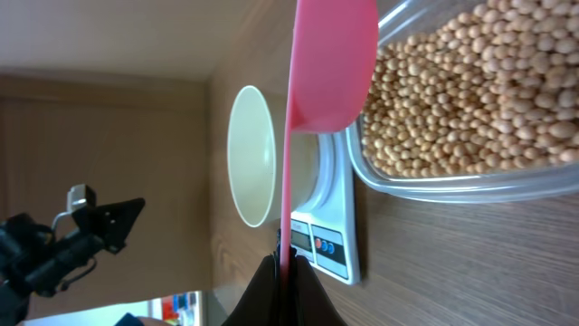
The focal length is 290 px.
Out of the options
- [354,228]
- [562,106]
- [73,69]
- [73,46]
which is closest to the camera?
[562,106]

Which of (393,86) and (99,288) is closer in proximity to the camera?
(393,86)

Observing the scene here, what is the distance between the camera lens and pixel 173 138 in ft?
3.492

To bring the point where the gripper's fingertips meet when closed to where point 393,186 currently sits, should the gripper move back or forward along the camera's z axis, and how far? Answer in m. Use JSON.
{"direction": "forward", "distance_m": 0.093}

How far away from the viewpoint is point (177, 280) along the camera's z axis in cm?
106.0

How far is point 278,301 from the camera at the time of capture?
0.075m

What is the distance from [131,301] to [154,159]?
49.2 centimetres

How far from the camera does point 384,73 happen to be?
0.212m

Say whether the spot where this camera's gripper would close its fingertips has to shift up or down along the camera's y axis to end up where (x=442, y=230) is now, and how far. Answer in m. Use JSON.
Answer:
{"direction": "down", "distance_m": 0.020}

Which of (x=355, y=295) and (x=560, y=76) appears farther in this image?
(x=355, y=295)

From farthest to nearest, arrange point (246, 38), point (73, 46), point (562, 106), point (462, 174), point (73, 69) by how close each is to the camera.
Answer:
point (73, 69) → point (73, 46) → point (246, 38) → point (462, 174) → point (562, 106)

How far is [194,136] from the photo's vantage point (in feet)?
3.590

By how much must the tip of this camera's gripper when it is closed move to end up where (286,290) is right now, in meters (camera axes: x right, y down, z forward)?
(0.000, -0.001, -0.017)

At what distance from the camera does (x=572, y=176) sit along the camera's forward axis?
120 mm

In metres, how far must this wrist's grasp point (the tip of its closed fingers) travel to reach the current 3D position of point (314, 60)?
0.076

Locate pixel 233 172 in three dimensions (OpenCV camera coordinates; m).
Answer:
(-0.076, 0.014, 0.422)

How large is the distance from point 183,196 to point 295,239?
2.480 ft

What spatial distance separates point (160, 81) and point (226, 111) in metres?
0.374

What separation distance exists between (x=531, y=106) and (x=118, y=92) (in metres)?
1.119

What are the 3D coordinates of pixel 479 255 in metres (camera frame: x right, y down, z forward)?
(0.139, 0.067, 0.209)

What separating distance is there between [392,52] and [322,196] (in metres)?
0.173

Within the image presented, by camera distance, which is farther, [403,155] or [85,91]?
[85,91]

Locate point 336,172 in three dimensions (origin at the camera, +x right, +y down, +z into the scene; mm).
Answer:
(55, 11, 322)

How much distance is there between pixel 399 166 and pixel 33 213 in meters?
1.133

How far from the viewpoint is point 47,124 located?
92.3 cm

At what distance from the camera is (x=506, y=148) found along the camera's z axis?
5.84 inches

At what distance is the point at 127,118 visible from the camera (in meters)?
1.006
